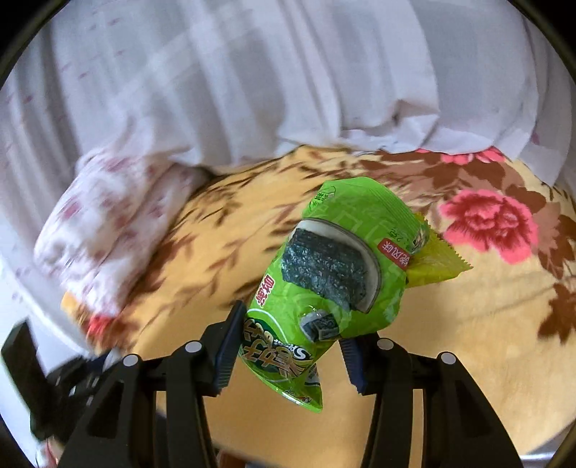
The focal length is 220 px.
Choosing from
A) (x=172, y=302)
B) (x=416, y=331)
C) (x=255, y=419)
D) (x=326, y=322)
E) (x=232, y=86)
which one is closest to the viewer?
(x=326, y=322)

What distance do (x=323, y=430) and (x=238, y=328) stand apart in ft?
0.499

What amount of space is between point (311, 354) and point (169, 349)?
284mm

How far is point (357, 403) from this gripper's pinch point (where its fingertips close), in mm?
126

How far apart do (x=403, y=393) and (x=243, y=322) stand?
7.6cm

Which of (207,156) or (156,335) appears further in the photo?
(207,156)

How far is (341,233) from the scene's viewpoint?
79 millimetres

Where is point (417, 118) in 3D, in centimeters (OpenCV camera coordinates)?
(29.0, -30.0, 37.6)

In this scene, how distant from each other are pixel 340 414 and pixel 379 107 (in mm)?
547

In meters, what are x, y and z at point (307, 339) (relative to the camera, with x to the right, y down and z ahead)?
(0.007, 0.036, 0.084)

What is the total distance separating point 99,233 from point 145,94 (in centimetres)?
39.4

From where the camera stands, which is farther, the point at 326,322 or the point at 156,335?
the point at 156,335

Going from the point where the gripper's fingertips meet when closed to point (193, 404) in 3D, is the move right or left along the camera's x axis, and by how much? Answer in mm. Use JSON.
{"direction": "left", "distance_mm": 28}

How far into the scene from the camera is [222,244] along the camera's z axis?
427 mm

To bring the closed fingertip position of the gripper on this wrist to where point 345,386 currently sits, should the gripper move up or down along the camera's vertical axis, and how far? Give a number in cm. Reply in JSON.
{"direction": "down", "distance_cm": 9.4}

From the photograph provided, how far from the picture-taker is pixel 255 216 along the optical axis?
0.461 meters

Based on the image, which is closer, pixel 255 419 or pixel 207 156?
pixel 255 419

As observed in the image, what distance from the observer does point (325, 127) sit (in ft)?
1.473

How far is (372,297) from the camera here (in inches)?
2.86

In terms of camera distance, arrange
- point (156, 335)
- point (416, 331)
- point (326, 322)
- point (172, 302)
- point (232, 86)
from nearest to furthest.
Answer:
point (326, 322), point (416, 331), point (156, 335), point (172, 302), point (232, 86)

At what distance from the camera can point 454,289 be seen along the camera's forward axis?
218 mm

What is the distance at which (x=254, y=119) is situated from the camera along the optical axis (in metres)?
0.491

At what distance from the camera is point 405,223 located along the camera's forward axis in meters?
0.084

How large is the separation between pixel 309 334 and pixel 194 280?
1.201ft

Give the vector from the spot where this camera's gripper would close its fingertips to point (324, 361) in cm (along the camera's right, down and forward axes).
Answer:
(3.4, 7.8, 7.6)

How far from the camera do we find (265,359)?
9.8cm

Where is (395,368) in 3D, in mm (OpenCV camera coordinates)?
(35, 39, 60)
